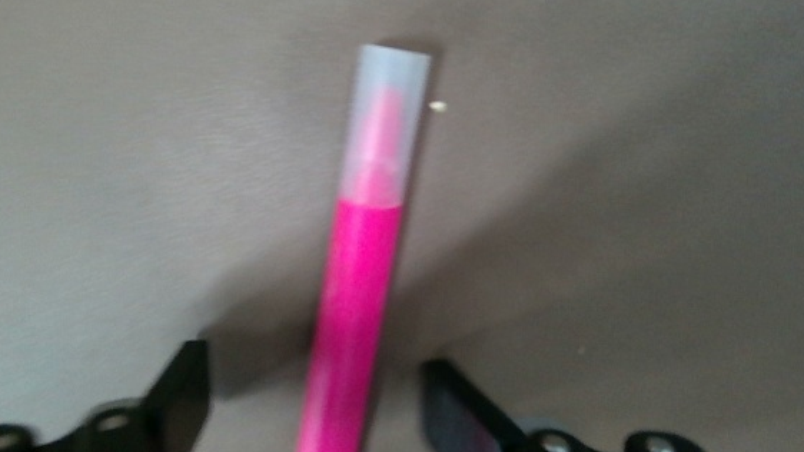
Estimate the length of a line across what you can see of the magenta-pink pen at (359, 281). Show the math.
Physical span ≈ 1.6 cm
Edge pixels: (326, 275), (387, 287)
Span in pixels = √((387 − 326)² + (287 − 275)²) = 62 px
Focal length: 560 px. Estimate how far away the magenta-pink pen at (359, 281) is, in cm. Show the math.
Distance from the camera = focal length × physical span ÷ span in pixels = 560 × 1.6 ÷ 62 = 14.5 cm
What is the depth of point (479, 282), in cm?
14.0
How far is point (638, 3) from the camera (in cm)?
12.3
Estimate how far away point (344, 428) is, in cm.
14.6
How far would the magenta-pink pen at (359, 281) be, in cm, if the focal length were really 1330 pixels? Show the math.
Distance from the camera = focal length × physical span ÷ span in pixels = 1330 × 1.6 ÷ 62 = 34.3 cm
